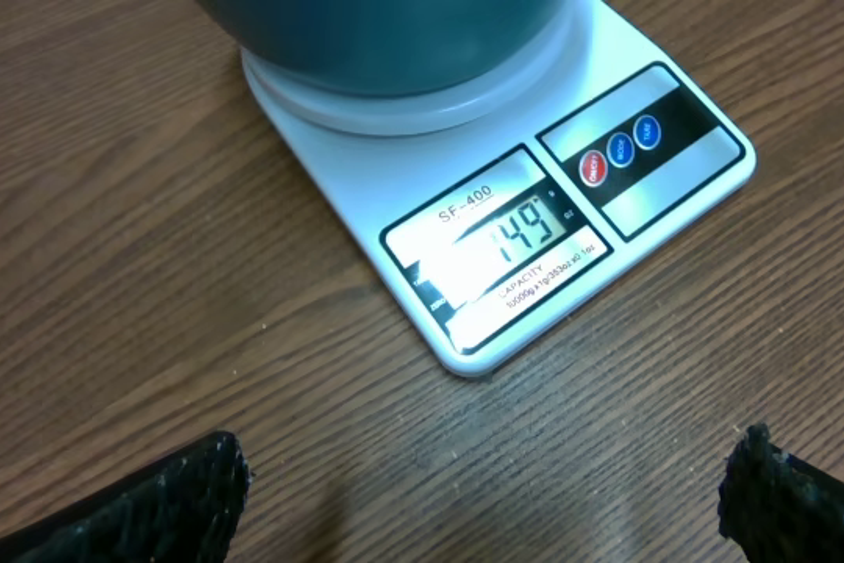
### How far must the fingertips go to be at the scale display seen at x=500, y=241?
0.102 m.

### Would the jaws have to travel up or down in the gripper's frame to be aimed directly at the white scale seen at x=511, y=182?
Up.

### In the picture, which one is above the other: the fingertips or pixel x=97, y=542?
The fingertips.

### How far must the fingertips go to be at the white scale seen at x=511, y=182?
0.121 m.

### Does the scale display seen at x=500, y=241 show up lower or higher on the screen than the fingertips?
Higher.

